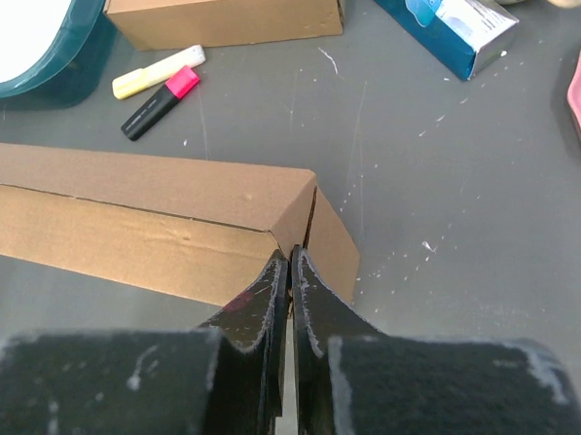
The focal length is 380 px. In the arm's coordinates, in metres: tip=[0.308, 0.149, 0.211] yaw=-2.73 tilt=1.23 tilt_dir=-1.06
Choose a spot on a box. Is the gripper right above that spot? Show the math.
Box: at (185, 228)
Where the gripper would land: (352, 303)
Error right in the picture ≈ -0.058 m
Error up in the picture ≈ 0.021 m
Picture right, in the arm's axes = (cos(yaw), sin(yaw)) = (cos(-2.73), sin(-2.73)) = (-0.916, -0.400)
Picture up, in the arm's axes = (-sin(yaw), cos(yaw)) = (0.400, -0.916)
Move = error right × picture right + error up × picture up = -0.058 × (-0.916, -0.400) + 0.021 × (0.400, -0.916) = (0.062, 0.004) m
New position = tip + move = (0.308, 0.149) + (0.062, 0.004) = (0.370, 0.153) m
Distance to move = √(0.062² + 0.004²) = 0.062 m
Lined up (within 0.02 m)? 0.062 ≥ 0.02, so no
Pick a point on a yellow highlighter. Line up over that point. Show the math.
Yellow highlighter: at (130, 84)
Where the gripper would land: (352, 303)
Error right in the picture ≈ -0.245 m
Error up in the picture ≈ 0.250 m
Picture right, in the arm's axes = (cos(yaw), sin(yaw)) = (cos(-2.73), sin(-2.73)) = (-0.916, -0.400)
Picture up, in the arm's axes = (-sin(yaw), cos(yaw)) = (0.400, -0.916)
Move = error right × picture right + error up × picture up = -0.245 × (-0.916, -0.400) + 0.250 × (0.400, -0.916) = (0.324, -0.131) m
New position = tip + move = (0.308, 0.149) + (0.324, -0.131) = (0.632, 0.018) m
Distance to move = √(0.324² + (-0.131)²) = 0.349 m
Lined up to begin with (within 0.02 m)? 0.349 ≥ 0.02, so no
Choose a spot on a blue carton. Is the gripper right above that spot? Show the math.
Blue carton: at (466, 30)
Where the gripper would land: (352, 303)
Error right in the picture ≈ 0.115 m
Error up in the picture ≈ 0.224 m
Picture right, in the arm's axes = (cos(yaw), sin(yaw)) = (cos(-2.73), sin(-2.73)) = (-0.916, -0.400)
Picture up, in the arm's axes = (-sin(yaw), cos(yaw)) = (0.400, -0.916)
Move = error right × picture right + error up × picture up = 0.115 × (-0.916, -0.400) + 0.224 × (0.400, -0.916) = (-0.016, -0.251) m
New position = tip + move = (0.308, 0.149) + (-0.016, -0.251) = (0.292, -0.102) m
Distance to move = √((-0.016)² + (-0.251)²) = 0.252 m
Lined up (within 0.02 m)? 0.252 ≥ 0.02, so no
